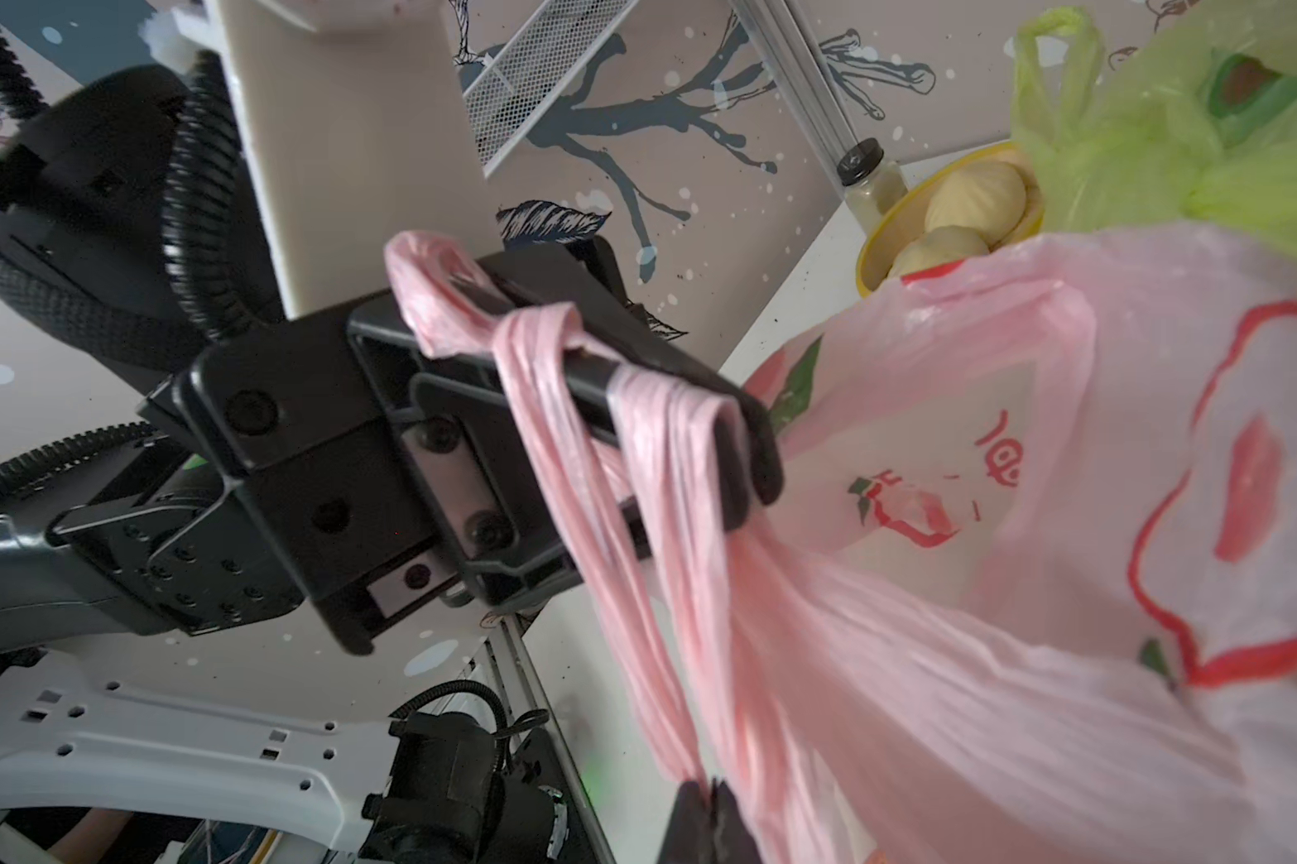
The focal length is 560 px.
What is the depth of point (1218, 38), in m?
0.186
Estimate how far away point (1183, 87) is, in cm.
18.5
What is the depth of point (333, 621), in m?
0.124
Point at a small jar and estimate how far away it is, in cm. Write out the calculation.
Location: (874, 180)
Opposite edges: (849, 151), (888, 209)
Apparent size = √((888 − 849)² + (209 − 151)²) = 70 px
True size ≈ 6.3 cm
Distance from the camera = focal length × true size ÷ apparent size = 560 × 6.3 ÷ 70 = 50.4 cm
